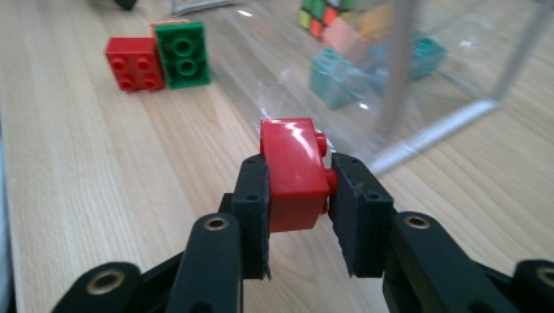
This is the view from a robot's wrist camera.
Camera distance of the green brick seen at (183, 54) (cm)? About 19.7 cm from the camera.
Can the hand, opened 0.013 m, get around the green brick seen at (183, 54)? No.
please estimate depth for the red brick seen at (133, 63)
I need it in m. Somewhere near 0.193 m.
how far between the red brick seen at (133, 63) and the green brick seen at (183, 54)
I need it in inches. It's about 1.3 in.
